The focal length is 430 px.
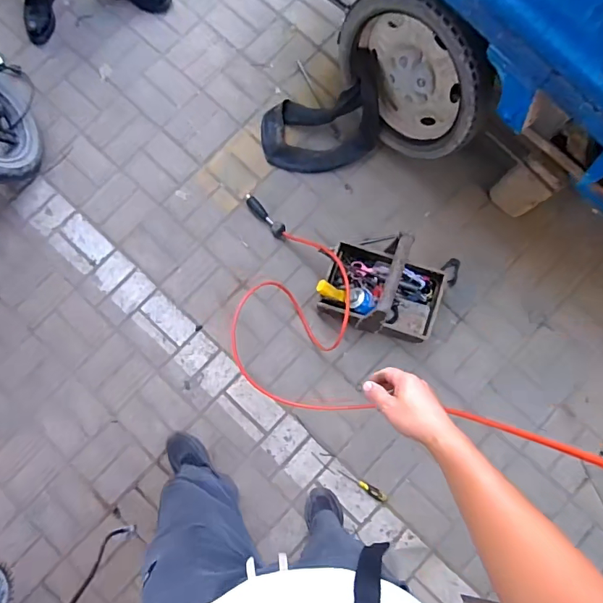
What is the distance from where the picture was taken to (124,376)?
1309mm

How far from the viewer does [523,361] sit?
1.387 metres

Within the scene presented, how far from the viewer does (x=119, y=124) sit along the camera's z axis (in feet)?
4.937

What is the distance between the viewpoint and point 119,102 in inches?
59.91

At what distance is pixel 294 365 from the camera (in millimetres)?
1336

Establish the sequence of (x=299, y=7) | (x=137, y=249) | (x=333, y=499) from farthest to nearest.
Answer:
(x=299, y=7) → (x=137, y=249) → (x=333, y=499)

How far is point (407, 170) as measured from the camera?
141.9 centimetres

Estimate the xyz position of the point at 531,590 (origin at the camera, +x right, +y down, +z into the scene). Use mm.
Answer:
(206, 261, 376)

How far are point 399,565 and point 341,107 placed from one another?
140.0 centimetres

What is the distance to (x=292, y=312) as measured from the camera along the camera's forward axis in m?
1.365

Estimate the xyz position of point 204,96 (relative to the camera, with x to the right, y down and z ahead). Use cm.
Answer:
(-33.7, -68.7, 153.3)

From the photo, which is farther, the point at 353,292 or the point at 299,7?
the point at 299,7

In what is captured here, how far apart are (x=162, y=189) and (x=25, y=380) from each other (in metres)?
0.750

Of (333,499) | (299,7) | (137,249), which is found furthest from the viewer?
(299,7)

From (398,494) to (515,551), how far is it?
0.939 metres

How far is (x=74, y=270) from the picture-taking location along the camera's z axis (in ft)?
4.487

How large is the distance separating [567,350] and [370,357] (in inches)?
24.09

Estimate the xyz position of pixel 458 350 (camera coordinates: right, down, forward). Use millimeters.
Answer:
(494, 162, 1390)

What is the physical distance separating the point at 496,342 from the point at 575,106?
0.709 meters

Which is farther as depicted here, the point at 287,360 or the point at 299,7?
the point at 299,7

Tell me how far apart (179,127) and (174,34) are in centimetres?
34.0

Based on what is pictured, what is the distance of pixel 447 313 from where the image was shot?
1404 mm

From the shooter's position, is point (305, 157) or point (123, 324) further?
point (305, 157)
